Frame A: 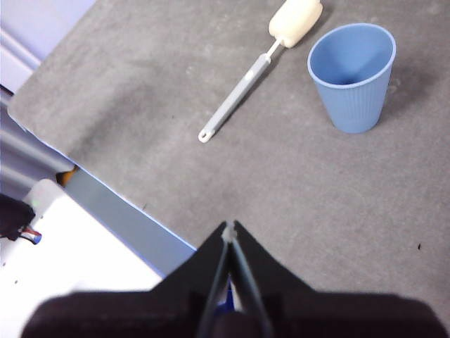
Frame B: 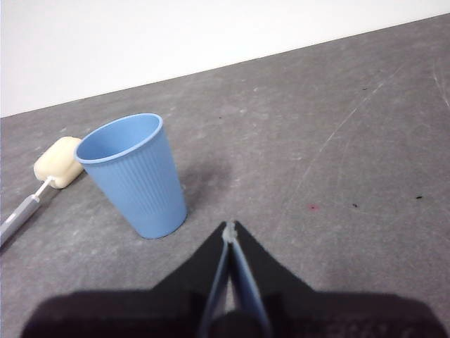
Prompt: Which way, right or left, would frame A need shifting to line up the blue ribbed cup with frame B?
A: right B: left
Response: B: left

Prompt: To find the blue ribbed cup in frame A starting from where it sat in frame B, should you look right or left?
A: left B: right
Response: B: right

